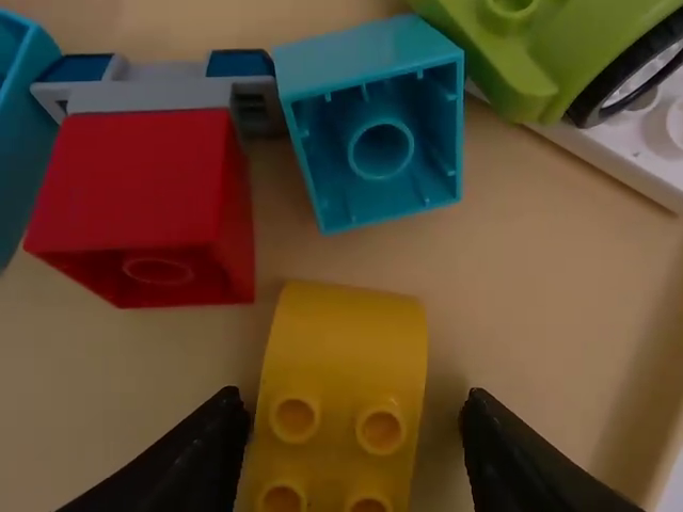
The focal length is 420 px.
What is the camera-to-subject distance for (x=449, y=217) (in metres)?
0.10

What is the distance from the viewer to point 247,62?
0.272 ft

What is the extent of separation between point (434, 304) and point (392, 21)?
6.1 centimetres

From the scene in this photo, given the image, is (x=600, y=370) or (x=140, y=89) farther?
(x=600, y=370)

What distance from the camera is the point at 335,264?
9.9 centimetres

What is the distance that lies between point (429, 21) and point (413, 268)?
5.2 centimetres

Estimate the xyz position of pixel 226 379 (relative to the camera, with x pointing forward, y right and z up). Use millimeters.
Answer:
(98, -29, -28)

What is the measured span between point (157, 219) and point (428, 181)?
5.1 centimetres

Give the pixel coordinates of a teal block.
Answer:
[379, 128]

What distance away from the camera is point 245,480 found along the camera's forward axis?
76mm

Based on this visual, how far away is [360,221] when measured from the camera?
0.269 feet

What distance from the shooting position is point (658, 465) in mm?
89

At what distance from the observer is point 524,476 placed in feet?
0.21

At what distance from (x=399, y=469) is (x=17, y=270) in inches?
3.84

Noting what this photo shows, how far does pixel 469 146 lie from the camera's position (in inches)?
3.92

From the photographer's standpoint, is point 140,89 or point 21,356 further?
point 21,356

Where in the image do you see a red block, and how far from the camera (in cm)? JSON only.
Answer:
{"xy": [151, 204], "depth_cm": 6.7}

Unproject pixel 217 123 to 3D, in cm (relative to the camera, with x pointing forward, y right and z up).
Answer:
(7.3, -2.3, 2.4)
